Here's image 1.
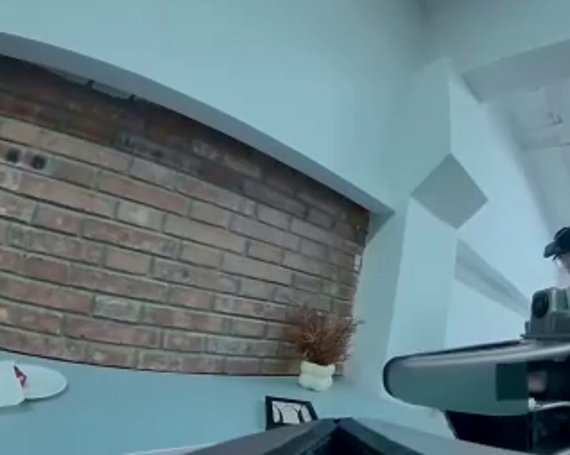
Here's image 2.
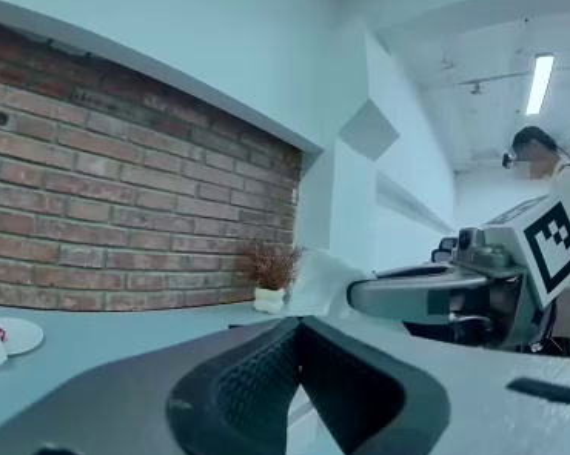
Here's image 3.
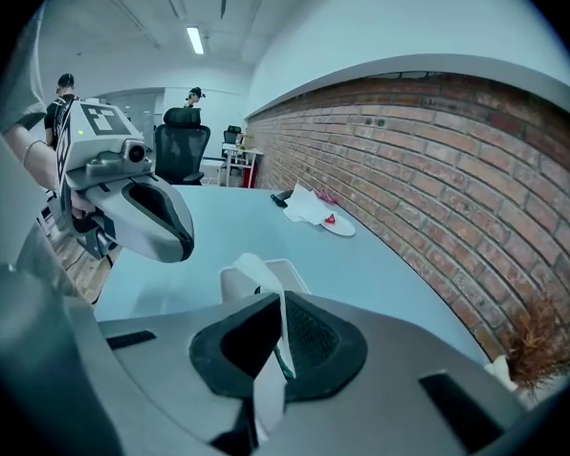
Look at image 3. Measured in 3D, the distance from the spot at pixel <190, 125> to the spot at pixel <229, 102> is 361 cm.
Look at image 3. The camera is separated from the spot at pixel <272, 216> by 47 cm.
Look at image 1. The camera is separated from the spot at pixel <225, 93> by 70 cm.
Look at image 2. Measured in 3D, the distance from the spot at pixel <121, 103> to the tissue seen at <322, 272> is 72 cm.
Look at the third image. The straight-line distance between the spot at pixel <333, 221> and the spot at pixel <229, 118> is 457 cm.
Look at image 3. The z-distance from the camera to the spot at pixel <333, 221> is 51 cm.
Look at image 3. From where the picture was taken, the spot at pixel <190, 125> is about 88 cm away.
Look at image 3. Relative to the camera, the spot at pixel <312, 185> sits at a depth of 96 cm.
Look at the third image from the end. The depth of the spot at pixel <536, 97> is 176 cm.
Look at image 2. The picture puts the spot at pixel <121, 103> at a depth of 53 cm.
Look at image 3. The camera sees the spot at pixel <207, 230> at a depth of 34 cm.
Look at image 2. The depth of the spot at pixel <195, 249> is 73 cm.
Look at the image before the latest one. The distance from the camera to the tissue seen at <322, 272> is 17 cm.
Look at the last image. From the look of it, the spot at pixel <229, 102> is 312 cm from the camera.
